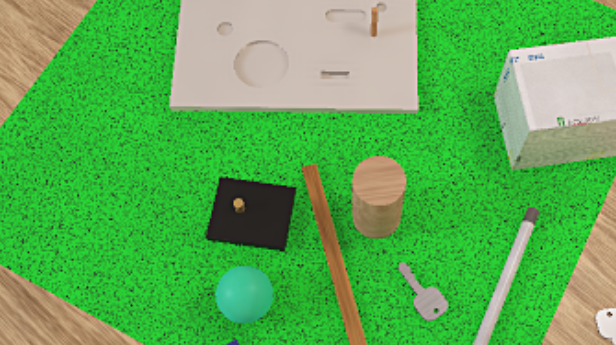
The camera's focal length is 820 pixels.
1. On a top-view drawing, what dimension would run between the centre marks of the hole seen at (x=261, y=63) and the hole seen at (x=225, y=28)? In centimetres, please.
4.8
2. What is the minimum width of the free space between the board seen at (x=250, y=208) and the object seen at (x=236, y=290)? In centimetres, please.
2.4
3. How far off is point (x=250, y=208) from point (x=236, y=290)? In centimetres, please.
8.4
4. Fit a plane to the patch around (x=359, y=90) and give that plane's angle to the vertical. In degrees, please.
90
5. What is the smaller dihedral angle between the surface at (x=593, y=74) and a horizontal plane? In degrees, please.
0
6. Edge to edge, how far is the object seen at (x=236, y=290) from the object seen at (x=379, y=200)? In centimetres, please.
8.2
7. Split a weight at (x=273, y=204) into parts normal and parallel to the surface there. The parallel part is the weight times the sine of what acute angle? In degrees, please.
0
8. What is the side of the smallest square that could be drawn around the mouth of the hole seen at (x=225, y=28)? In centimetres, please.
1.4
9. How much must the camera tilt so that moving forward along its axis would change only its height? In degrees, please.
23
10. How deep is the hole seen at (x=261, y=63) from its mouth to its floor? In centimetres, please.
0.5
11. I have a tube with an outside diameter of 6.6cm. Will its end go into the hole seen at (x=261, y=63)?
no
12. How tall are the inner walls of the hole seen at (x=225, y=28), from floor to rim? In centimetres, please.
0.4
